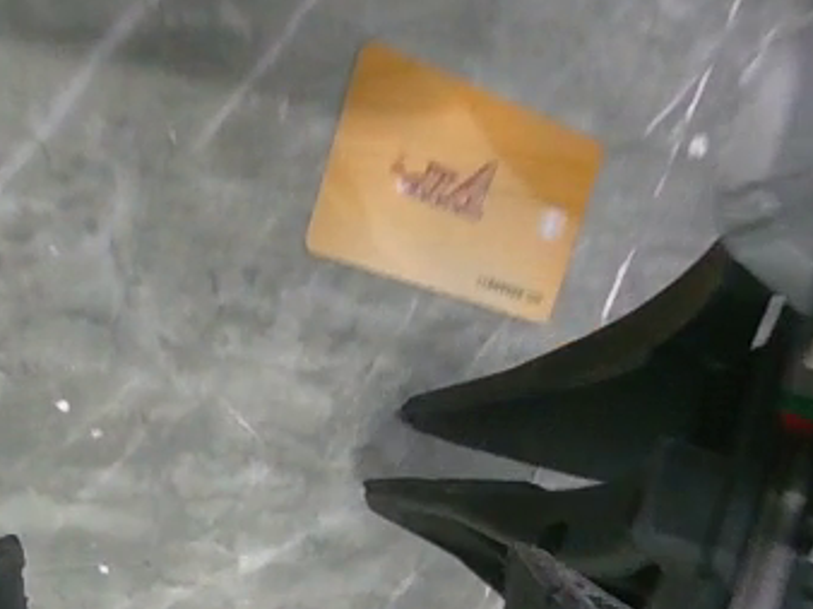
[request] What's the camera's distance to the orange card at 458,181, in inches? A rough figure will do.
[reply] The orange card at 458,181 sits about 11 in away.
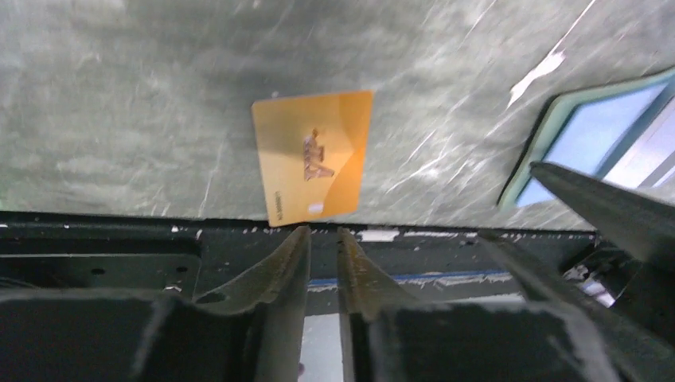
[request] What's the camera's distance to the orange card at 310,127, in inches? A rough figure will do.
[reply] The orange card at 310,127 sits about 6 in away.
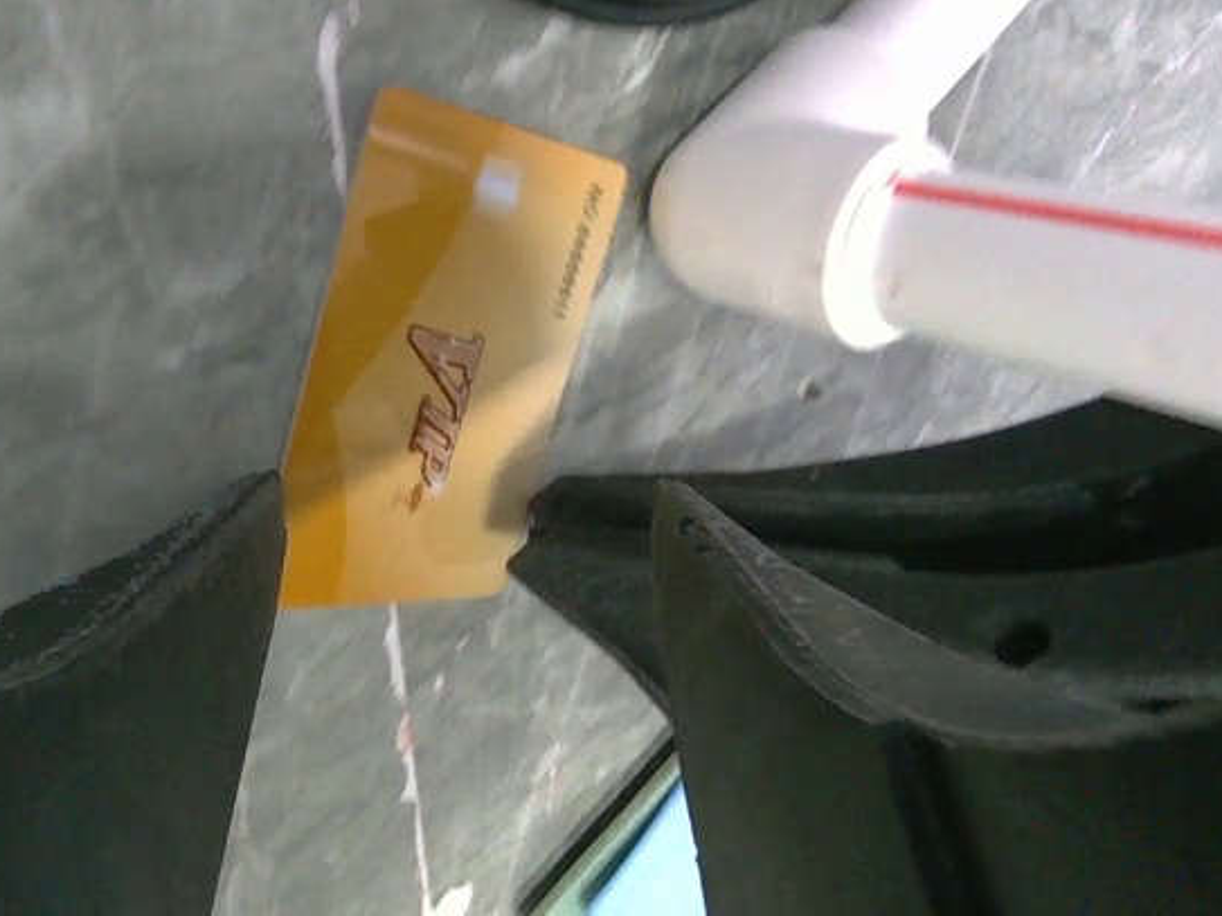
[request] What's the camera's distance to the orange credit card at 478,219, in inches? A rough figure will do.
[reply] The orange credit card at 478,219 sits about 6 in away.
